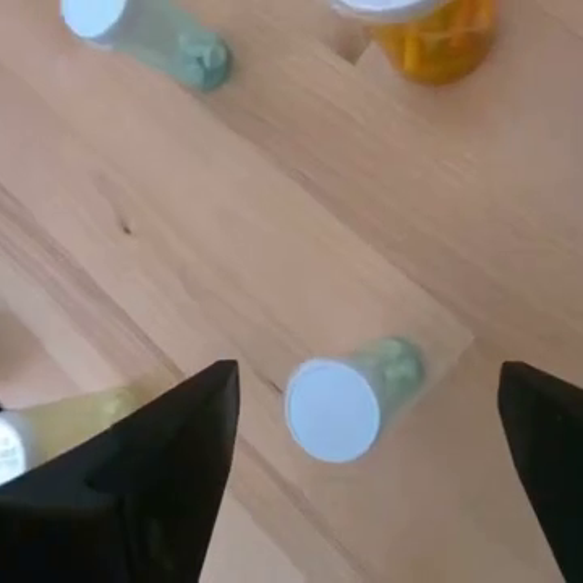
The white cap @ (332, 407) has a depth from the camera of 0.136m.
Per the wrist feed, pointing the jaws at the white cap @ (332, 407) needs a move down.
